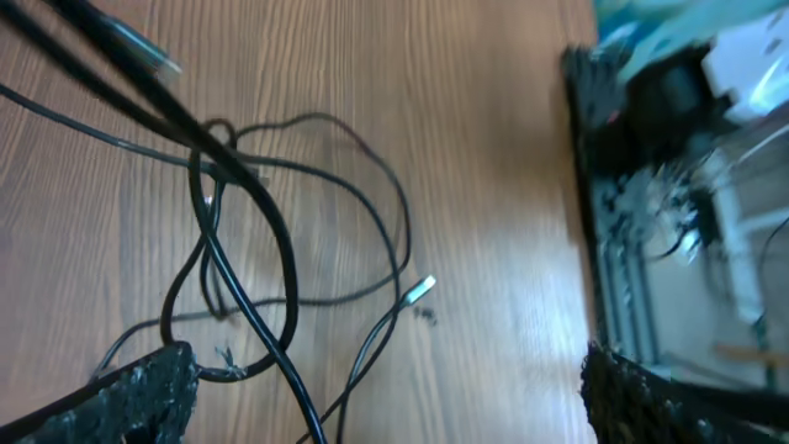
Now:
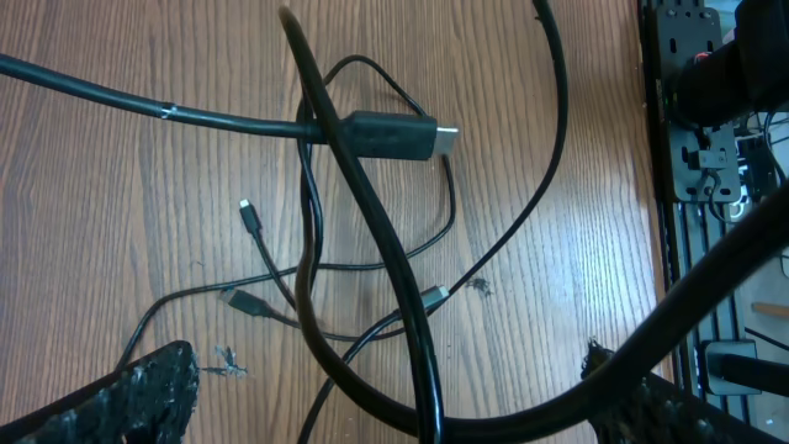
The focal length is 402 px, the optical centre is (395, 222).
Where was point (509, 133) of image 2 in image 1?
[454, 180]
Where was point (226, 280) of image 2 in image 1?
[192, 310]
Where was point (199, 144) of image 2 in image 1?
[175, 188]
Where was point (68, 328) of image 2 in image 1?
[35, 356]
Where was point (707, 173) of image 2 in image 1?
[623, 215]
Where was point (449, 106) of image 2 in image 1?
[401, 156]
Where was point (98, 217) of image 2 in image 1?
[75, 251]
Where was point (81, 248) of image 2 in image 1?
[57, 280]
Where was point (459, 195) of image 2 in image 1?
[412, 235]
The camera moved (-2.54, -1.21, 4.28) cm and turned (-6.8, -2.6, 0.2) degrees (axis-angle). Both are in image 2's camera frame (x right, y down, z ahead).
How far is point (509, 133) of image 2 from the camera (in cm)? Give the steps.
In image 1: (454, 180)
Lens distortion: small
Without the rotation = (454, 180) rotated by (6.8, 2.6, -0.2) degrees = (474, 130)
Disparity in x = 474 − 509 = -35 px
Pixels from centre = 474 − 395 = 79 px
Depth = (focal length × move right − pixels from centre × move ahead) / disparity = (402 × (-2.54) − 79 × 4.28) / (-35) = (-1021.08 − 338.12) / (-35) = -1359.2 / (-35) = 38.8 cm
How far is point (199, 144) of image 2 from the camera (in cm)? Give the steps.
In image 1: (175, 188)
Lens distortion: small
Without the rotation = (175, 188) rotated by (6.8, 2.6, -0.2) degrees = (194, 141)
Disparity in x = 194 − 199 = -5 px, too small to triangulate
Depth ≈ 35.4 cm
